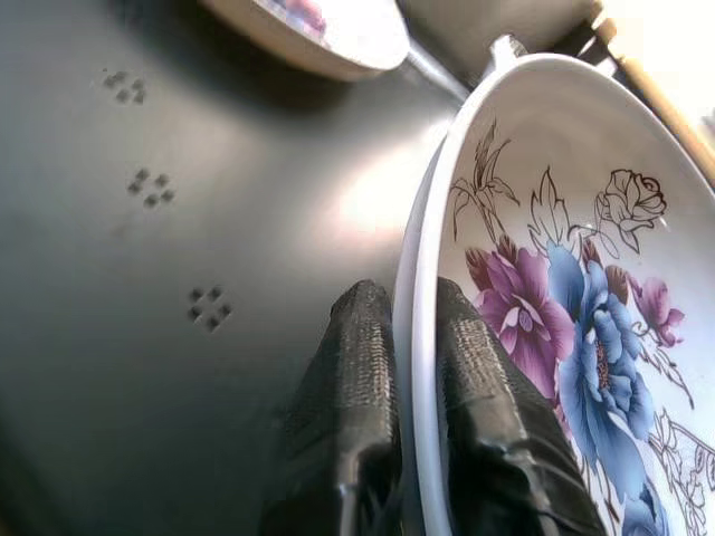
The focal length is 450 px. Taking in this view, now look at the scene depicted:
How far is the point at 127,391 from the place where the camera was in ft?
0.40

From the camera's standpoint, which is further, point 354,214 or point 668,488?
point 354,214

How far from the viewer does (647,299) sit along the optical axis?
174 millimetres

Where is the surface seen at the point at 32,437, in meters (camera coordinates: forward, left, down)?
(0.105, 0.076, 0.041)

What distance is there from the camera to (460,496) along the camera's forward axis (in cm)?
6.0

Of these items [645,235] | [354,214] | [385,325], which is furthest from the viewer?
[354,214]

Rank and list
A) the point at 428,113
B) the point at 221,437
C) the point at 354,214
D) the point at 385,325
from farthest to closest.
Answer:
1. the point at 428,113
2. the point at 354,214
3. the point at 221,437
4. the point at 385,325

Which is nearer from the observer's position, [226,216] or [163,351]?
[163,351]

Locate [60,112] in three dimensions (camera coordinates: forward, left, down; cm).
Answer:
(15.3, 10.2, -5.2)

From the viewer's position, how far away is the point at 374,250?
0.23 m

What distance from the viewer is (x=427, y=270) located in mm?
77

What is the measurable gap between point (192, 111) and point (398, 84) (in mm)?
242

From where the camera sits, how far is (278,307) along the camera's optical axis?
173 mm

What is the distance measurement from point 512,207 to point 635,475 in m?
0.09

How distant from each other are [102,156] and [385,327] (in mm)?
133

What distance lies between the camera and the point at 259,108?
230 millimetres

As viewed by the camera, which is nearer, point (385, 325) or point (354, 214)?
point (385, 325)

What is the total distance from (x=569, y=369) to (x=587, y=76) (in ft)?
0.30

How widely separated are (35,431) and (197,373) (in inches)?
1.66

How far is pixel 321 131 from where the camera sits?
10.29 inches

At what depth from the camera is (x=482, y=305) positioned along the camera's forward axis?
5.17 inches

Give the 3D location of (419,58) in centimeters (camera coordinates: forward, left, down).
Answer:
(48.2, -6.5, -21.9)

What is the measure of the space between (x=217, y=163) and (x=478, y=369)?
159 mm
